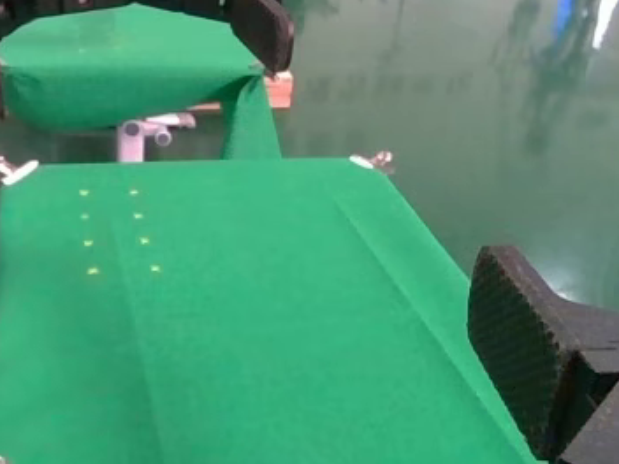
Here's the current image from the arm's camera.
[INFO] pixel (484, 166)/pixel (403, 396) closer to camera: Pixel (403, 396)
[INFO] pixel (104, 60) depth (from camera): 4.4ft
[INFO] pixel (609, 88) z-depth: 8.8ft
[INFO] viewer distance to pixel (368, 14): 10.3ft
